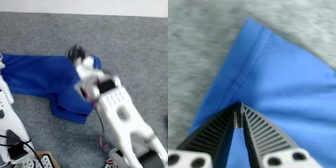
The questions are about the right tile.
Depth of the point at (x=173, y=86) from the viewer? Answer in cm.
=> 12.3 centimeters
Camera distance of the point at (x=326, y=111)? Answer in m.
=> 0.135 meters
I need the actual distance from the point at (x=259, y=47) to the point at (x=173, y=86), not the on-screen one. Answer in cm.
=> 7.4 centimeters
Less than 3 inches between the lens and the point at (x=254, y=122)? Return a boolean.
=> false
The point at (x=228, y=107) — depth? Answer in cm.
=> 11.9 centimeters
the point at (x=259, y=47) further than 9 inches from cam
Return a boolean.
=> false
